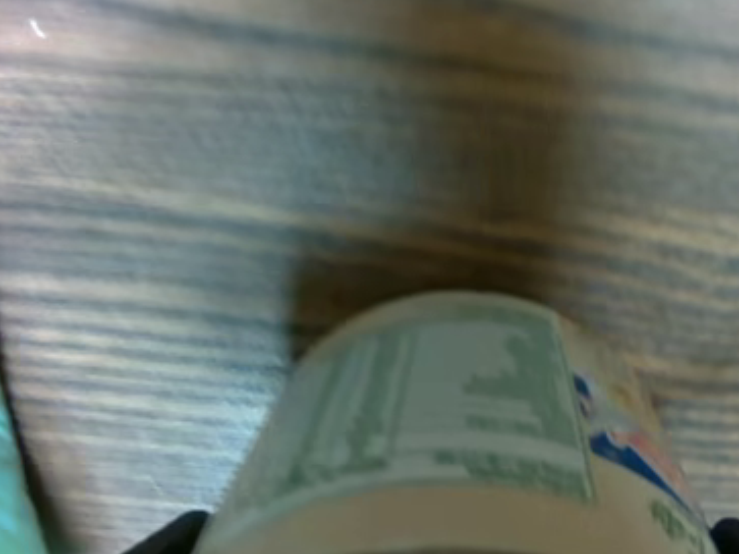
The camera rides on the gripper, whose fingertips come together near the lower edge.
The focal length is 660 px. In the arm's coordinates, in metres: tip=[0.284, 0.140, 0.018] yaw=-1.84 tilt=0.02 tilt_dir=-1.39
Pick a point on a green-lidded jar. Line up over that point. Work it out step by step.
Green-lidded jar: pixel (457, 532)
Where the gripper would land: (467, 442)
Gap right in the picture ≈ -0.001 m
Gap up in the picture ≈ 0.028 m (measured in the arm's xy plane; from this camera angle, the point appears below the landing spot)
Picture right, in the arm's axes = (cos(yaw), sin(yaw)) = (cos(-1.84), sin(-1.84)) = (-0.266, -0.964)
Picture up, in the arm's axes = (-sin(yaw), cos(yaw)) = (0.964, -0.266)
Move = gap right · picture right + gap up · picture up = -0.001 · (-0.266, -0.964) + 0.028 · (0.964, -0.266) = (0.027, -0.006) m
Target = tip + move = (0.284, 0.140) + (0.027, -0.006) = (0.311, 0.134) m
Distance to move = √(0.027² + (-0.006)²) = 0.028 m
Lined up already (within 0.02 m)? 0.028 ≥ 0.02, so no
